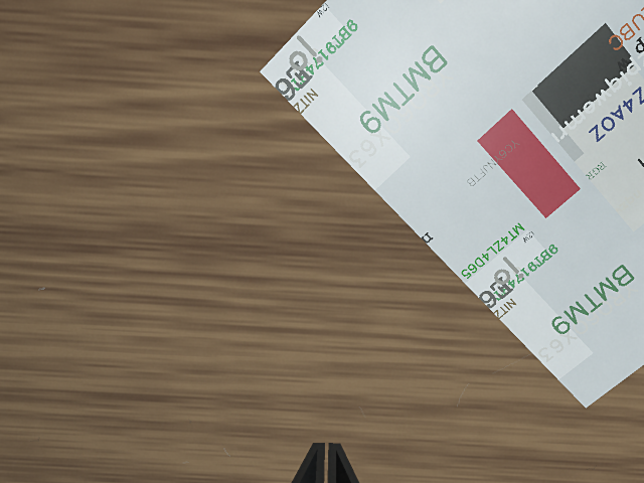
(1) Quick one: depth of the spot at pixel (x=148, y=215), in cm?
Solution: 31.7 centimeters.
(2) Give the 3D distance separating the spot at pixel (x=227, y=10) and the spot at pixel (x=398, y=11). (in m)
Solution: 0.090 meters.
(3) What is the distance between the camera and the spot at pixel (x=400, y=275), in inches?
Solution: 12.9 inches.
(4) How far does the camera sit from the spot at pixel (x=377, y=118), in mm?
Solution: 300 millimeters.
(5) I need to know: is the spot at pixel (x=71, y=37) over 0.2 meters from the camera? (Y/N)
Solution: Y.
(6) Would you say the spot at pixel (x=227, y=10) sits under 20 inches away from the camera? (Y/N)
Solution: Y.
